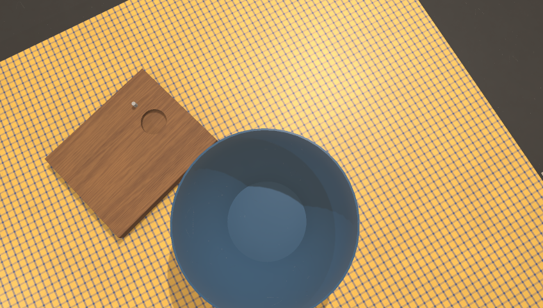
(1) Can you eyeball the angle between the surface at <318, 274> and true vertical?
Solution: Around 23°.
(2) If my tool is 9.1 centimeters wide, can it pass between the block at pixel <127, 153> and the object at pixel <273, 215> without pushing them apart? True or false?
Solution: False.
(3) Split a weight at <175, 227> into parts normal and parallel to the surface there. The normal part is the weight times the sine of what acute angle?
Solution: Around 8°.
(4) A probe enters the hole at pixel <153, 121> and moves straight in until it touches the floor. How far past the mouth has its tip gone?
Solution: Around 0.8 centimeters.
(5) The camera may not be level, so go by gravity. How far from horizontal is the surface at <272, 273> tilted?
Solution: Around 57°.
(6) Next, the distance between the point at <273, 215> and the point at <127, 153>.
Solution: Around 25.5 centimeters.
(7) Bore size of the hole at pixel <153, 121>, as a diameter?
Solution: Around 4.3 centimeters.
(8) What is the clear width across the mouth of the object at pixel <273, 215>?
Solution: Around 23.4 centimeters.
